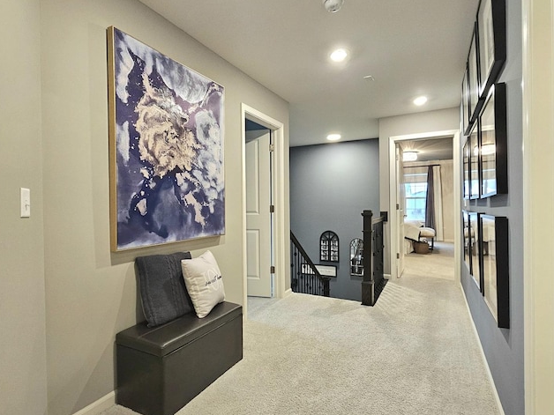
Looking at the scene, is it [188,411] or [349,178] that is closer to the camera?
[188,411]

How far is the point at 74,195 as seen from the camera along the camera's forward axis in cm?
161

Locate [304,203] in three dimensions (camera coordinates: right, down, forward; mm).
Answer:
(621, -99, 6959)

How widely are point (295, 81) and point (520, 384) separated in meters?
2.99

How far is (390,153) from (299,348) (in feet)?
10.7

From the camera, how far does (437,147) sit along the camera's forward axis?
21.3 feet

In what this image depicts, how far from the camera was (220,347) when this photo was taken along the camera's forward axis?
81.3 inches

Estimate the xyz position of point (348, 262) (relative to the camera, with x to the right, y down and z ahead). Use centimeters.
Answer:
(150, 114, 651)

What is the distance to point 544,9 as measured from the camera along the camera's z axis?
3.36ft

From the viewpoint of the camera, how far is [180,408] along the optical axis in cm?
174

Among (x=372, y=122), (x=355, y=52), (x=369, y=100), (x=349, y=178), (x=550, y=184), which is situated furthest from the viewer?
(x=349, y=178)

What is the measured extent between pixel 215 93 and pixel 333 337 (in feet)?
7.49

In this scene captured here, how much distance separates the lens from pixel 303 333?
8.99 ft

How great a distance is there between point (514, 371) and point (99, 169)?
2.25 metres

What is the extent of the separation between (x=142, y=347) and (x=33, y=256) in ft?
2.41

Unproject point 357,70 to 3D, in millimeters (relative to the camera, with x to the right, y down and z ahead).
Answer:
(777, -1325, 3004)

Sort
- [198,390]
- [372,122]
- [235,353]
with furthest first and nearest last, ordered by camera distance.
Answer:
[372,122]
[235,353]
[198,390]

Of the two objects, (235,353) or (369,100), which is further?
(369,100)

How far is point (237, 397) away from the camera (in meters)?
1.84

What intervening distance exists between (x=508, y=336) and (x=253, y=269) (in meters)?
2.79

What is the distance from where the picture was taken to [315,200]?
6.85 m

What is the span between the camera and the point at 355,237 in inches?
253

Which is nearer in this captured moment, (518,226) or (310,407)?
(518,226)
